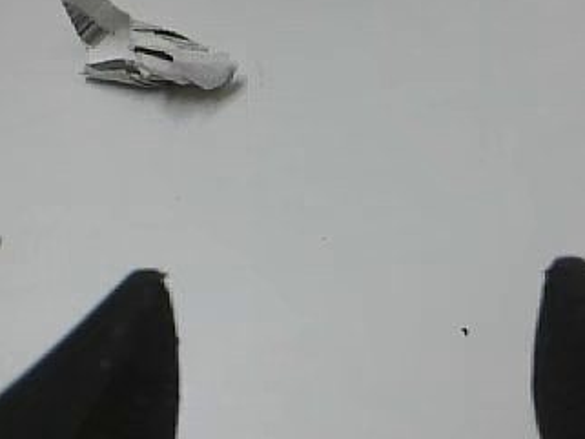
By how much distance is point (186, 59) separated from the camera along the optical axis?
0.433 metres

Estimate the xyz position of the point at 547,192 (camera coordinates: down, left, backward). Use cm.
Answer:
(-1.2, -11.4, -39.2)

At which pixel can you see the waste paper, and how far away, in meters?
(146, 50), 0.442 meters

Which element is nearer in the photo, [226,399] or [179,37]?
[226,399]

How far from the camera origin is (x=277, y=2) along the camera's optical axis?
47.3 centimetres

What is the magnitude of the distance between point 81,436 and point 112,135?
1.181 ft

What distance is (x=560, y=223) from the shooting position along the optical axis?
0.383 m

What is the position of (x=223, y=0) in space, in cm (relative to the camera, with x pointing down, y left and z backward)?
(-11.8, 3.7, -47.8)

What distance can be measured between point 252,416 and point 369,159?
0.128 m

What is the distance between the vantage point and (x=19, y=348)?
38.2cm

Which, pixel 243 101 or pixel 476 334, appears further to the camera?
pixel 243 101

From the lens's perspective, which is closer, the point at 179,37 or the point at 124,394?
the point at 124,394

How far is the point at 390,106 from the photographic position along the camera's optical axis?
1.401ft

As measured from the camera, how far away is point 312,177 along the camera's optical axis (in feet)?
1.346

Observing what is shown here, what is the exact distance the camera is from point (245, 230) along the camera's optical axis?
1.309ft

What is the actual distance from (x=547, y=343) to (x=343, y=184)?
0.966 ft

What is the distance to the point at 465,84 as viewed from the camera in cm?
42.9

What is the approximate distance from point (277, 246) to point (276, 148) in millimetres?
54
